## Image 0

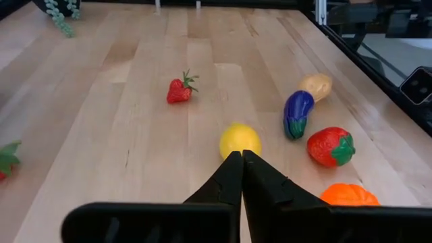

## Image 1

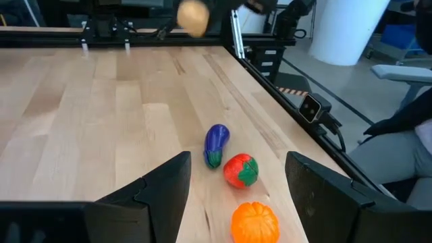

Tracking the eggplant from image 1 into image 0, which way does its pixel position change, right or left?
right
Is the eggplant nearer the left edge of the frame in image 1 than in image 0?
yes
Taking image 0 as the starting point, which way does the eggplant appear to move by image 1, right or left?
left
